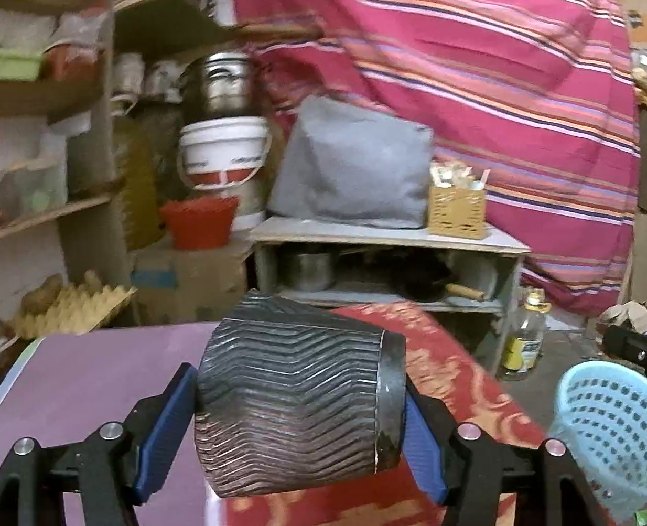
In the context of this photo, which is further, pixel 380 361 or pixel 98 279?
pixel 98 279

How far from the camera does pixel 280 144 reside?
3.695 feet

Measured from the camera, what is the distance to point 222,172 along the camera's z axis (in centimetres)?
95.5

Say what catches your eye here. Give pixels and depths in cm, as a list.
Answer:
- black ribbed paper cup [300,398]: 9.8 cm

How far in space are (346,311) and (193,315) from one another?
1.523 ft

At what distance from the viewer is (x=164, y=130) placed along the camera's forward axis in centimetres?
101.2

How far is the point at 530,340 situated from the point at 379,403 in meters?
1.220

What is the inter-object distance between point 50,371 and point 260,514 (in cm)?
38.6

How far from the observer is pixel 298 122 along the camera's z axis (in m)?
0.899

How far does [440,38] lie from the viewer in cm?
92.9

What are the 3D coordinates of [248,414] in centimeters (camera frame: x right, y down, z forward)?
(-2.4, 5.1, 9.8)

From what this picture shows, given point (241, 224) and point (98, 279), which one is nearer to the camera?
point (98, 279)

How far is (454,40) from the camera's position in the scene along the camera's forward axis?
36.32 inches

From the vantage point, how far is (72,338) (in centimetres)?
42.3

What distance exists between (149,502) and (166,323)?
69.2 cm

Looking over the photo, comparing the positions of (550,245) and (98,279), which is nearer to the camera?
(98,279)

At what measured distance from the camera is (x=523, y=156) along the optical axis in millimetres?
1019

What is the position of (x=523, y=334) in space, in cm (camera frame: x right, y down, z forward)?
(75.8, 24.8, 102.6)
